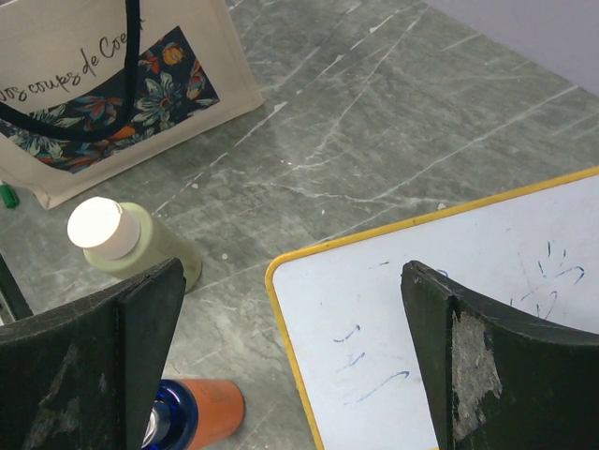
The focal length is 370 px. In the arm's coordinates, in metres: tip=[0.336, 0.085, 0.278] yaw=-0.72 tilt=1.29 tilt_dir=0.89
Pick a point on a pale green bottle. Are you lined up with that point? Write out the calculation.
Pale green bottle: pixel (122, 239)
Going straight down, the gripper lands at: (329, 321)
Offset right in the image ≈ -0.174 m
Offset up in the image ≈ 0.065 m
Image right, in the arm's axes = (cos(yaw), sin(yaw)) = (cos(-0.72), sin(-0.72)) = (0.752, -0.659)
Image up, in the arm's axes = (-sin(yaw), cos(yaw)) = (0.659, 0.752)
Move = offset right × image right + offset up × image up = -0.174 × (0.752, -0.659) + 0.065 × (0.659, 0.752) = (-0.088, 0.164) m
Target = tip + move = (0.336, 0.085) + (-0.088, 0.164) = (0.248, 0.249) m
Distance to move = √((-0.088)² + 0.164²) = 0.186 m
Lined up (within 0.02 m)? 0.186 ≥ 0.02, so no
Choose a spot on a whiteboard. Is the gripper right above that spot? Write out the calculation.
Whiteboard: pixel (525, 250)
Going straight down, the gripper lands at: (329, 321)
Offset right in the image ≈ 0.159 m
Offset up in the image ≈ 0.052 m
Image right, in the arm's axes = (cos(yaw), sin(yaw)) = (cos(-0.72), sin(-0.72)) = (0.752, -0.659)
Image up, in the arm's axes = (-sin(yaw), cos(yaw)) = (0.659, 0.752)
Move = offset right × image right + offset up × image up = 0.159 × (0.752, -0.659) + 0.052 × (0.659, 0.752) = (0.154, -0.066) m
Target = tip + move = (0.336, 0.085) + (0.154, -0.066) = (0.490, 0.019) m
Distance to move = √(0.154² + (-0.066)²) = 0.168 m
Lined up (within 0.02 m)? 0.168 ≥ 0.02, so no
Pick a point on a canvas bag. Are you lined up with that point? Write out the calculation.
Canvas bag: pixel (65, 77)
Going straight down, the gripper lands at: (329, 321)
Offset right in the image ≈ -0.247 m
Offset up in the image ≈ 0.225 m
Image right, in the arm's axes = (cos(yaw), sin(yaw)) = (cos(-0.72), sin(-0.72)) = (0.752, -0.659)
Image up, in the arm's axes = (-sin(yaw), cos(yaw)) = (0.659, 0.752)
Move = offset right × image right + offset up × image up = -0.247 × (0.752, -0.659) + 0.225 × (0.659, 0.752) = (-0.037, 0.332) m
Target = tip + move = (0.336, 0.085) + (-0.037, 0.332) = (0.299, 0.417) m
Distance to move = √((-0.037)² + 0.332²) = 0.334 m
Lined up (within 0.02 m)? 0.334 ≥ 0.02, so no
